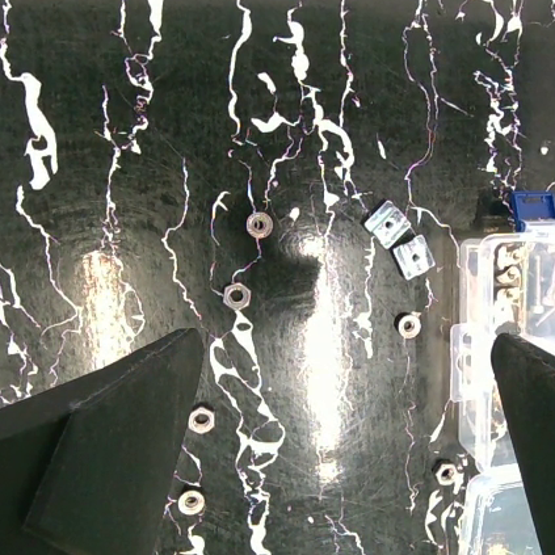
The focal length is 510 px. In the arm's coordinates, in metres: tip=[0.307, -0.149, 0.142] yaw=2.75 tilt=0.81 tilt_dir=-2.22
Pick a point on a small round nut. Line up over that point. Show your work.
Small round nut: pixel (192, 503)
Going straight down, the gripper lands at: (283, 293)
Error right in the image ≈ -0.049 m
Error up in the image ≈ -0.114 m
Image right, in the arm's axes = (cos(yaw), sin(yaw)) = (cos(2.75), sin(2.75)) = (-0.924, 0.382)
Image up, in the arm's axes = (-sin(yaw), cos(yaw)) = (-0.382, -0.924)
Move = error right × image right + error up × image up = -0.049 × (-0.924, 0.382) + (-0.114) × (-0.382, -0.924) = (0.089, 0.087) m
New position = tip + move = (0.307, -0.149) + (0.089, 0.087) = (0.396, -0.062) m
Length of the move = √(0.089² + 0.087²) = 0.124 m
Lined up already (within 0.02 m)? 0.124 ≥ 0.02, so no
